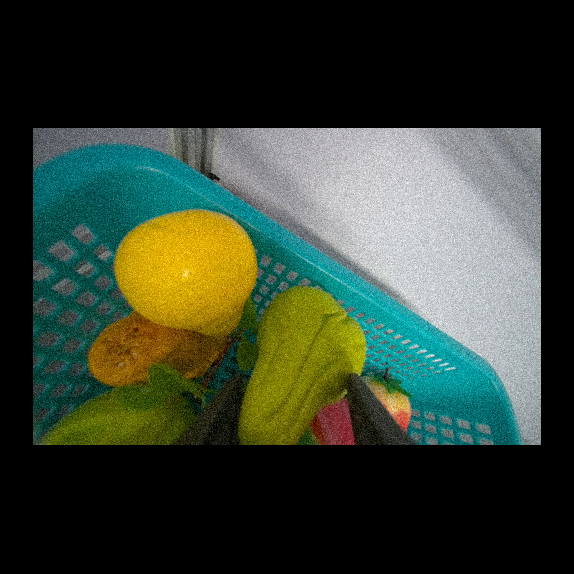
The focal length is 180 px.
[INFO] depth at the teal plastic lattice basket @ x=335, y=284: 0.124 m
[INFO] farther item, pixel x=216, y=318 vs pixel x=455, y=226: Pixel x=455, y=226
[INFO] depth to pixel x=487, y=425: 0.160 m
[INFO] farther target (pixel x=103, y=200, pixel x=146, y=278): Pixel x=103, y=200
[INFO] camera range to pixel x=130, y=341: 0.082 m
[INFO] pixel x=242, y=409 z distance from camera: 0.075 m
